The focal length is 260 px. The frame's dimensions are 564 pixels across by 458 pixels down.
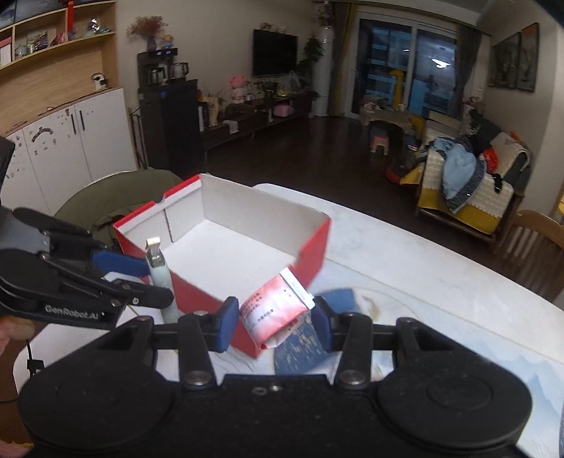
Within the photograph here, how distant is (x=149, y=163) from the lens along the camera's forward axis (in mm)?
2212

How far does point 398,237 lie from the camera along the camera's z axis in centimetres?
53.0

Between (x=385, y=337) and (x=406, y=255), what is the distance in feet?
1.511

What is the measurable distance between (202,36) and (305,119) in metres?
2.353

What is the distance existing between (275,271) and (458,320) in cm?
34.1

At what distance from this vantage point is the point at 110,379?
48 mm

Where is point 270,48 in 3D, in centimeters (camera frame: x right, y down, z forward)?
(-9.0, -266.0, 291.4)

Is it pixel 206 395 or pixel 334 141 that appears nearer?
pixel 206 395

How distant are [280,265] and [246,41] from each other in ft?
10.840

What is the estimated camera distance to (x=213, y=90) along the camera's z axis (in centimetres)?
255.8

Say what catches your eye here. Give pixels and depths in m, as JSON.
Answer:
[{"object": "red sachet", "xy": [273, 310], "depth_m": 0.143}]

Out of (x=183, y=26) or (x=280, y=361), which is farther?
(x=183, y=26)

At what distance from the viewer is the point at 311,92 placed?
3.881 m

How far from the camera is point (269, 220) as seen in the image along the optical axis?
0.461 m

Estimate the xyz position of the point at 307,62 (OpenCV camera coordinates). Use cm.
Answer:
(51.4, -296.0, 358.4)

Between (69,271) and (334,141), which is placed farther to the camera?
(334,141)

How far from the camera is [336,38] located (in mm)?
3503

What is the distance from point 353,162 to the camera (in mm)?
2701
